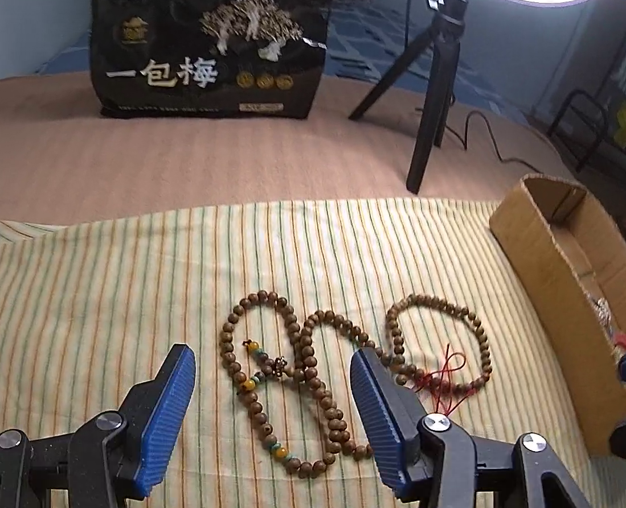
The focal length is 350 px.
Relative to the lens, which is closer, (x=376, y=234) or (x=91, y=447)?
(x=91, y=447)

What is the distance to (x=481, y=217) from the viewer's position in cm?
33.5

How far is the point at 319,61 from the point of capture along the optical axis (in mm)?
323

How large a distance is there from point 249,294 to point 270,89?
22.9 cm

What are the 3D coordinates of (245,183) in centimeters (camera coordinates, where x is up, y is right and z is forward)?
(6.0, -5.6, 28.8)

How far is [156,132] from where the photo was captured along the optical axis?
30.9 cm

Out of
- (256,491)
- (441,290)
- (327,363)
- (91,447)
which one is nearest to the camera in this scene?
(91,447)

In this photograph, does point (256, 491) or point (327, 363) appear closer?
point (256, 491)

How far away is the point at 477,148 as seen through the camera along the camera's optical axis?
1.469 feet

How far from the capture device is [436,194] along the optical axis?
0.35 metres

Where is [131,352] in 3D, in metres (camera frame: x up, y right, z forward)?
(-0.056, -0.102, 0.175)

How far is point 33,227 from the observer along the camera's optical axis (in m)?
0.20

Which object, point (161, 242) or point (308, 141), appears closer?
point (161, 242)

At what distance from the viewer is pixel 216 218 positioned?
250 millimetres

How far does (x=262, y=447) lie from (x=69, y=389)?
113 millimetres

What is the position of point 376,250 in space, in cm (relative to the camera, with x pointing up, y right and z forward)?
(0.3, 4.9, 26.7)

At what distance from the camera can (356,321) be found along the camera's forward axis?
0.23 metres

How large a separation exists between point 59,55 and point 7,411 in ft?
2.15

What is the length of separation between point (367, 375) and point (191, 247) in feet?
0.55

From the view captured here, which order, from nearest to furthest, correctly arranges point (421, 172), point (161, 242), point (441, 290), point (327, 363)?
point (327, 363), point (161, 242), point (441, 290), point (421, 172)

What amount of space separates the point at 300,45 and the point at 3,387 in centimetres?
37.8

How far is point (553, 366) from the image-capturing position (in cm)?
23.9

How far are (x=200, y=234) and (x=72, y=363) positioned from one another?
0.409 ft
